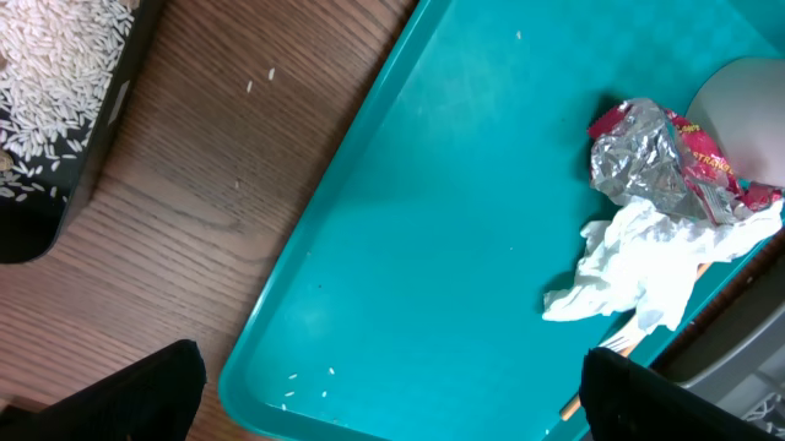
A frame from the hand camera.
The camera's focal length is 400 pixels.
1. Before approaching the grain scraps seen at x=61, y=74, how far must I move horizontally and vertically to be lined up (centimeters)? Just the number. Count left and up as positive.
(+16.3, +5.2)
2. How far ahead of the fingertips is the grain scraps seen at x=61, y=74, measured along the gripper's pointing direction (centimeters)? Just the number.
13.4
